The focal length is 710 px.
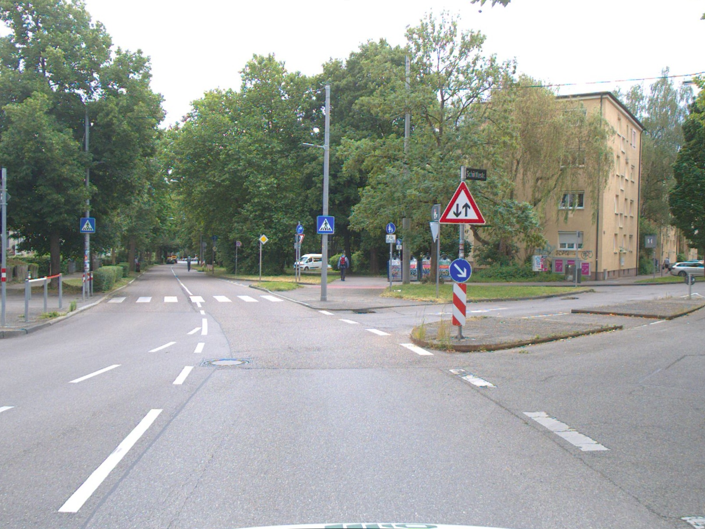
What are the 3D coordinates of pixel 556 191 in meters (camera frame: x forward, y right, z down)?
(53.20, 15.18, -5.22)

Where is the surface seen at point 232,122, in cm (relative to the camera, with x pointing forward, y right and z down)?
(6394, -1079, -1219)

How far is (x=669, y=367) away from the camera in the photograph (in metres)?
10.6

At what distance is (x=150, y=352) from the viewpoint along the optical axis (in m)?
12.0

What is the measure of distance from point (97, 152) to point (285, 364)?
22783 millimetres

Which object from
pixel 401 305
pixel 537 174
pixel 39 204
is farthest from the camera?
pixel 537 174

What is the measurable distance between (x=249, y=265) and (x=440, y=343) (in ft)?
166

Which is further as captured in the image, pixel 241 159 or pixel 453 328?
pixel 241 159

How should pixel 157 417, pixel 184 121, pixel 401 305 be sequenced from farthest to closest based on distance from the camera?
1. pixel 184 121
2. pixel 401 305
3. pixel 157 417

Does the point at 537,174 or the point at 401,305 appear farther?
the point at 537,174

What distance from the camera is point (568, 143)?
47.2 m

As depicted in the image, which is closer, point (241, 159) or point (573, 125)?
point (573, 125)

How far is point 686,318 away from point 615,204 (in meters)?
38.1

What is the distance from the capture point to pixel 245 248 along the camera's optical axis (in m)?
60.9

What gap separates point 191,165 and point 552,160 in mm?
30940

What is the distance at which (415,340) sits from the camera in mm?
13629

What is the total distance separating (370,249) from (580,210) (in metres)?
18.8

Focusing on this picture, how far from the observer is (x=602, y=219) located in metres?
51.1

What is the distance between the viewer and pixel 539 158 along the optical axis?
45.6m

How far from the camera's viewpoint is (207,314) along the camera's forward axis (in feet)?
67.6

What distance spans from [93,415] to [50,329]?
9720 mm

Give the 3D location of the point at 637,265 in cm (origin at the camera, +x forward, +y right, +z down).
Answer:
(6651, 2655, 5)

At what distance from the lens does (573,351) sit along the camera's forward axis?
12298 millimetres
